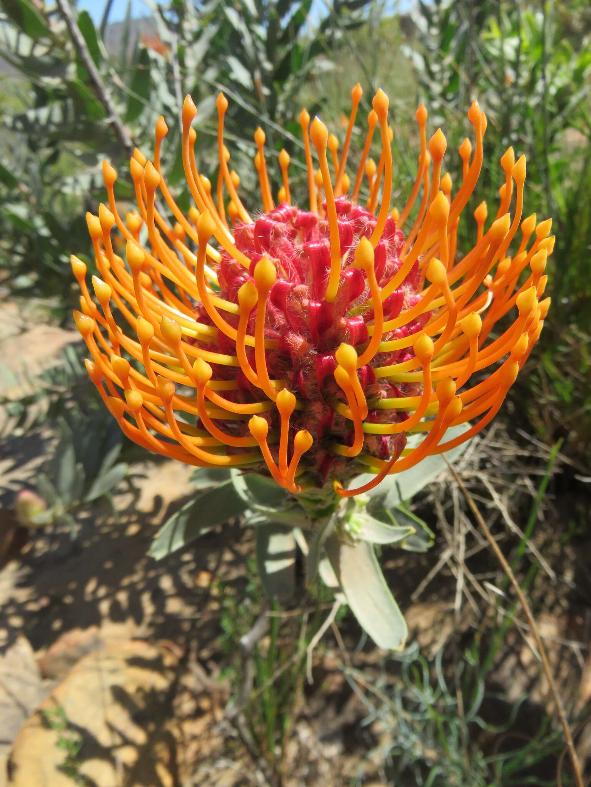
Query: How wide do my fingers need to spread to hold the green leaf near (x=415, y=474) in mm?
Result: 13mm.
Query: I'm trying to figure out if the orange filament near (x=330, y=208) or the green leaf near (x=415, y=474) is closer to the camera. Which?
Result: The orange filament.
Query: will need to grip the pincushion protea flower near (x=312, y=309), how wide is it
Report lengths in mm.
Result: 99mm.
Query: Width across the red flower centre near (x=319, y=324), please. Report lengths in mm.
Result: 50mm.
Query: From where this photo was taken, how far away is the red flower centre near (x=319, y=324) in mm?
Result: 128mm.
